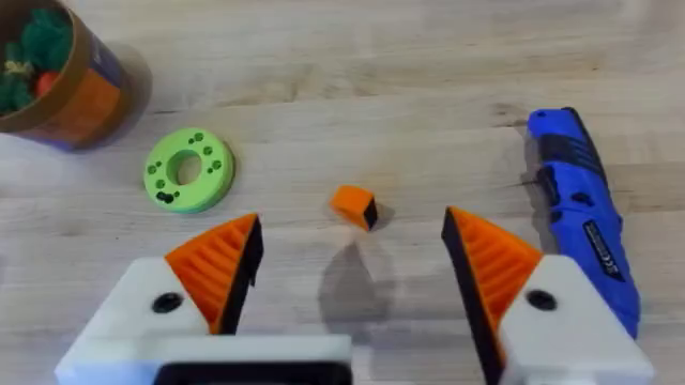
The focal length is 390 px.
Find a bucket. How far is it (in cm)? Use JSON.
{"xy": [75, 116], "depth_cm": 38.0}
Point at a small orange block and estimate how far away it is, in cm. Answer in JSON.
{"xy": [353, 202], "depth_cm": 30.3}
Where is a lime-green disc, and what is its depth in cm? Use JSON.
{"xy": [194, 197], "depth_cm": 38.7}
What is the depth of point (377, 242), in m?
0.373
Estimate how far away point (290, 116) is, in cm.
41.8
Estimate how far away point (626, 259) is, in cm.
31.5
